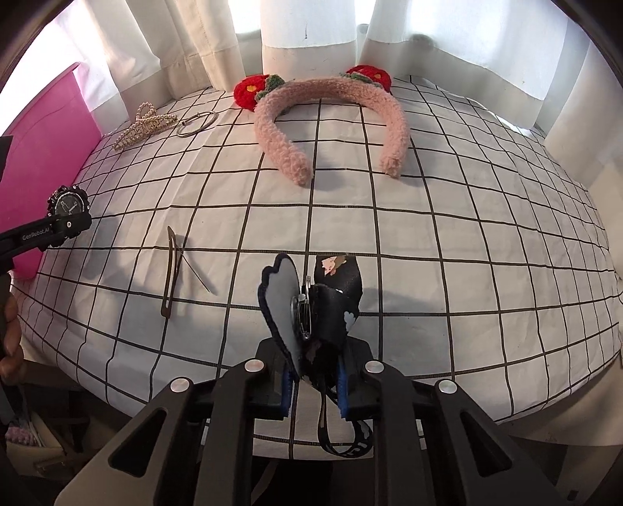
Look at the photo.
the point at (407,77) depth beyond the point at (487,367):
0.162 m
depth order the point at (502,332) vs the point at (278,184) - farther:
the point at (278,184)
the point at (487,367) distance from the point at (303,183):
0.195 m
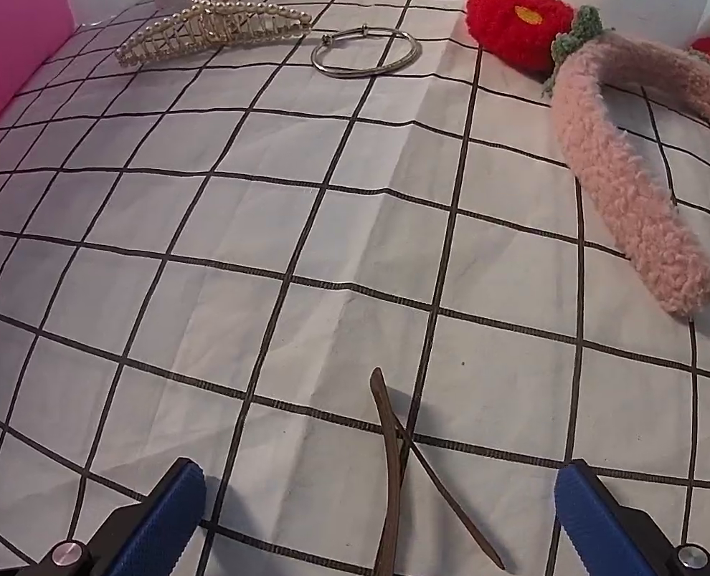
depth order the point at (57,311) vs the point at (205,443) - farther:
the point at (57,311)
the point at (63,162) distance from the point at (313,332):
0.171 m
